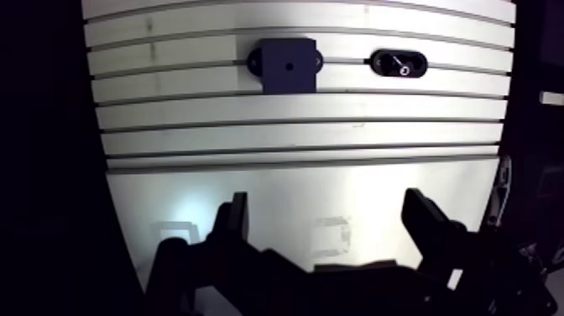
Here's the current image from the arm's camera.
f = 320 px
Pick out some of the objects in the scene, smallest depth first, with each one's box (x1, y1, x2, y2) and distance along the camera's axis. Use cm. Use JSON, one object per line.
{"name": "dark square block", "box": [261, 38, 316, 94], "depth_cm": 42.9}
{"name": "black oval plastic part", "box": [368, 50, 428, 78], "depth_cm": 46.6}
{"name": "black oval plastic part", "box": [246, 48, 324, 77], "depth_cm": 48.0}

